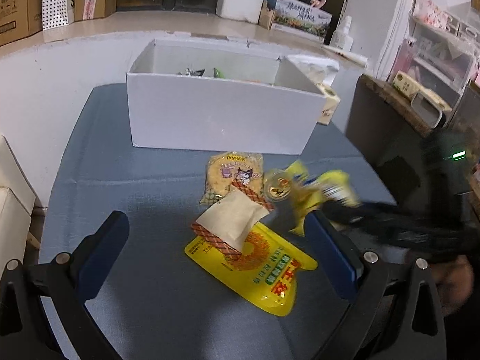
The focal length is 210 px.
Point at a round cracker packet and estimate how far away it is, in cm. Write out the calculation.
Location: (234, 174)
Edge pixels: (206, 179), (263, 178)
Apparent span = √((263 - 206)² + (179 - 178)²) = 57 px
Actual span ≈ 7.8 cm
Distance from the camera = focal length × actual span / apparent span = 210 × 7.8 / 57 = 28.7 cm
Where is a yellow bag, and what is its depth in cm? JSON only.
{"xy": [318, 191], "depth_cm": 19.5}
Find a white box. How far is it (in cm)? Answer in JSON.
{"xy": [218, 115], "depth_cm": 28.5}
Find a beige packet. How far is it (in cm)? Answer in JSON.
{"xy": [232, 218], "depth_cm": 21.3}
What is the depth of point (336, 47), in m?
0.72
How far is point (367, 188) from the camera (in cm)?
32.4
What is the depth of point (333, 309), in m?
0.16
